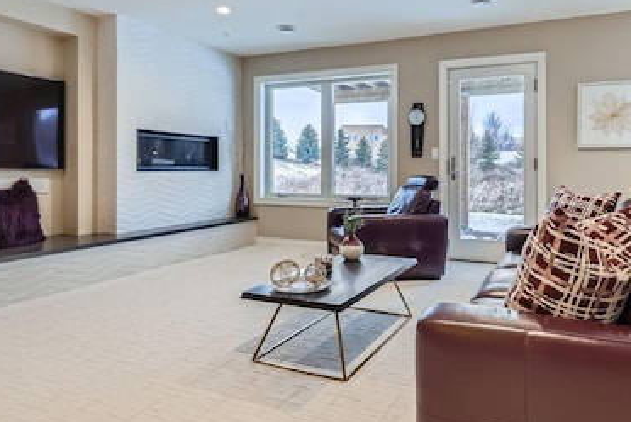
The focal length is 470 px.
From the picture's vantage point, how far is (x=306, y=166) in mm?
6106

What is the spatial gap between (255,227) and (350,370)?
4.12 meters

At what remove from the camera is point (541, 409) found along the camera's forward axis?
1.16 m

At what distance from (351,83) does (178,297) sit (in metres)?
3.28

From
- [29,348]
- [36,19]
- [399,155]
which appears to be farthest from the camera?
[399,155]

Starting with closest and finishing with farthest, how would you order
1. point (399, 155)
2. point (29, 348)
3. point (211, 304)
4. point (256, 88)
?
point (29, 348) → point (211, 304) → point (399, 155) → point (256, 88)

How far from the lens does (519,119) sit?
4638mm

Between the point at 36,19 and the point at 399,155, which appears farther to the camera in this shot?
the point at 399,155

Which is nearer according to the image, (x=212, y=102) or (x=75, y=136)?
(x=75, y=136)

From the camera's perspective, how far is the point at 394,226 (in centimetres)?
405

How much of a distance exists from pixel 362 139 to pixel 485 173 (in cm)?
157

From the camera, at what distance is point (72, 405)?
85.0 inches

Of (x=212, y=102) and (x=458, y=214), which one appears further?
(x=212, y=102)

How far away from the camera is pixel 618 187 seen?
4.29 meters

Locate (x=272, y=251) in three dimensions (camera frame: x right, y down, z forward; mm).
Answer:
(-491, 472, 5722)

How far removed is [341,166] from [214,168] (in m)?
1.62

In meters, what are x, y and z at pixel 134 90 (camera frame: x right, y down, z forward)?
(-1.83, -1.25, 4.92)

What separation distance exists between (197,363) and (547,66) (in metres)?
4.17

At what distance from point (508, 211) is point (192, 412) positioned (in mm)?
3810

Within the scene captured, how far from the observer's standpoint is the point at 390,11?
14.1 feet

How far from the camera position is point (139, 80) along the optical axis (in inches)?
196

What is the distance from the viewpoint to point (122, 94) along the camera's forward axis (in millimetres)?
4801

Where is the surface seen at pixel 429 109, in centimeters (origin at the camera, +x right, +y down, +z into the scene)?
(129, -115, 505)
